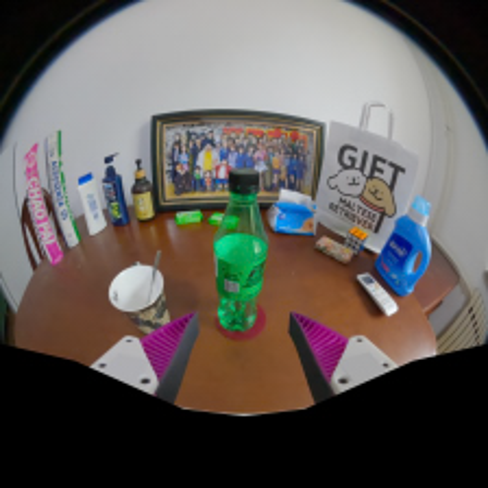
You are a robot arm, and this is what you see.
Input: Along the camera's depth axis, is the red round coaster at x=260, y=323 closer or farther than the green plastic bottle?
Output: farther
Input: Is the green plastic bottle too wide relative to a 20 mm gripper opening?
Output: yep
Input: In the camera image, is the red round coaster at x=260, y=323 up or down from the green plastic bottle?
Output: down
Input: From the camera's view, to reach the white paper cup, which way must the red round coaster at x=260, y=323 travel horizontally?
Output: left
